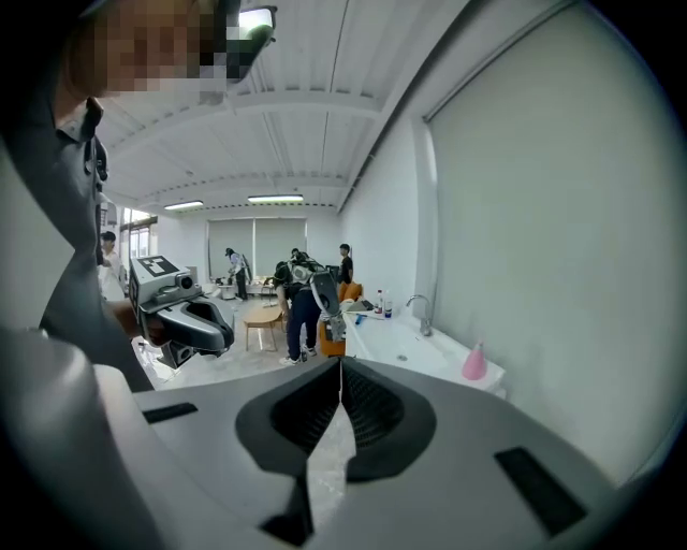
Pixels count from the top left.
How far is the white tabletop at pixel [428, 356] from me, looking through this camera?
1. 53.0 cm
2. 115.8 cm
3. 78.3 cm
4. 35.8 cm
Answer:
3.
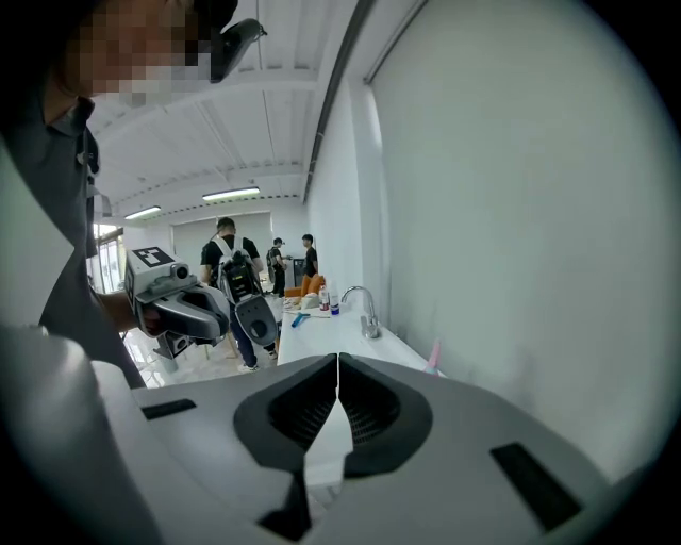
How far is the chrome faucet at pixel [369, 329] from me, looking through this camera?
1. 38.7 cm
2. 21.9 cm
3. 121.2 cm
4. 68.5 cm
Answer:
4.
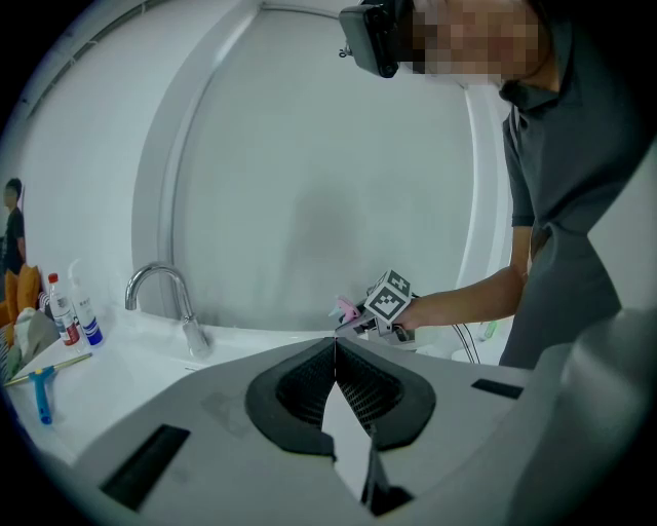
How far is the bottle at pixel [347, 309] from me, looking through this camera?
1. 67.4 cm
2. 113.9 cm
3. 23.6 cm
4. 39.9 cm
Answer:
4.
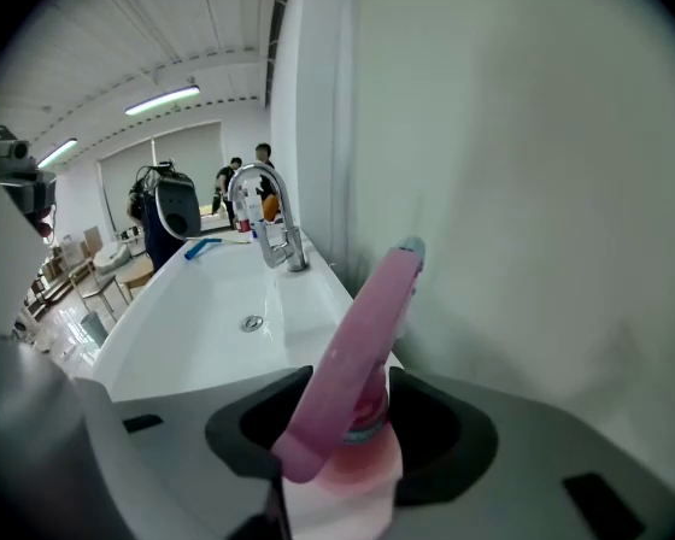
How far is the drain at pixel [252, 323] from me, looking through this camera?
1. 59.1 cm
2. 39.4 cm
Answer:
2.
